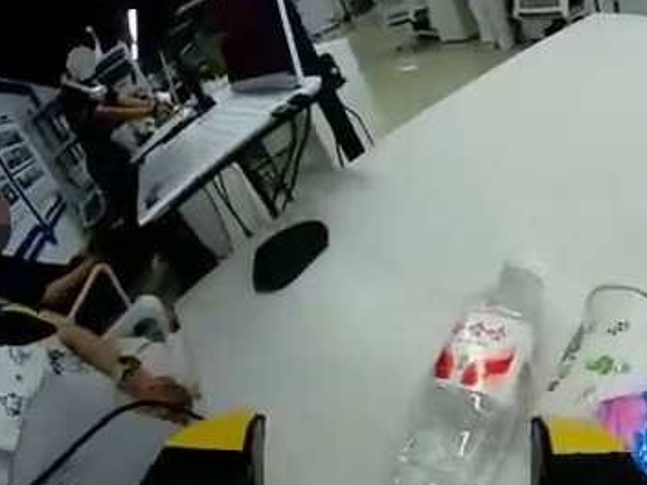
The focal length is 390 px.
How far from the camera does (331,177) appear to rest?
566mm

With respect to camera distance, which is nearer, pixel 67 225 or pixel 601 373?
pixel 601 373

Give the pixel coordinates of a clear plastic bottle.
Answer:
(471,394)

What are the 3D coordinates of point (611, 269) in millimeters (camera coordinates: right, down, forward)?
(214, 20, 232)

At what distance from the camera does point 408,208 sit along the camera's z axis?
1.360 ft

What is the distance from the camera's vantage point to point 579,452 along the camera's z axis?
0.07 meters

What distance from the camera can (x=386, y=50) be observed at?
4.59m

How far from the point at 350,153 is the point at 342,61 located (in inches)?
56.32

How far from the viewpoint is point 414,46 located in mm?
4237

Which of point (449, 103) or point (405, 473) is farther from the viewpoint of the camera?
point (449, 103)

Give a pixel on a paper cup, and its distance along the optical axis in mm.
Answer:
(612,340), 144 mm

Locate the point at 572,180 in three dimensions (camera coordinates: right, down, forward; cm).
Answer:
(24.2, -6.3, 32.2)

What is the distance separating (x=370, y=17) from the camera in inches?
187.27

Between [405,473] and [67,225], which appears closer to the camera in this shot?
[405,473]

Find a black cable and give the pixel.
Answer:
[52, 476]

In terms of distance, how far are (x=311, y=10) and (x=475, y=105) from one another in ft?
17.95

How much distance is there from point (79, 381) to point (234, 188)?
118.8cm

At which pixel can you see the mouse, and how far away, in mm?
(289,254), 429 mm

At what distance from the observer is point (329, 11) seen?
4.96 meters

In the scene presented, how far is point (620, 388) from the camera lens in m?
0.13

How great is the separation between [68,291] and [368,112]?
171.0cm
